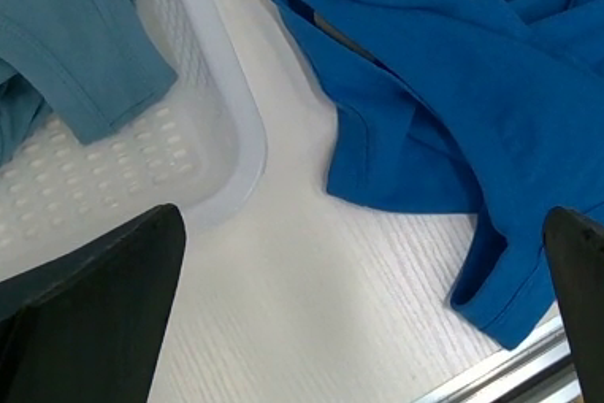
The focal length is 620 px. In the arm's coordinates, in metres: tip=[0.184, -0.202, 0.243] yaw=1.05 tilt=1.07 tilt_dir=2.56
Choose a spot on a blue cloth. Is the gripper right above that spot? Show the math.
Blue cloth: at (506, 88)
Where the gripper would land: (331, 254)
Offset right in the image: about 0.098 m
Offset up in the image: about 0.096 m
Image right, in the arm's axes = (cos(yaw), sin(yaw)) = (cos(1.05), sin(1.05)) = (0.498, 0.867)
Image up, in the arm's axes = (-sin(yaw), cos(yaw)) = (-0.867, 0.498)
Move = offset right * image right + offset up * image up = 0.098 * (0.498, 0.867) + 0.096 * (-0.867, 0.498) = (-0.034, 0.133) m
New position = tip + move = (0.184, -0.202) + (-0.034, 0.133) = (0.150, -0.069) m
Distance to move = sqrt((-0.034)^2 + 0.133^2) = 0.137 m
Lined up (within 0.02 m)? 0.137 >= 0.02, so no
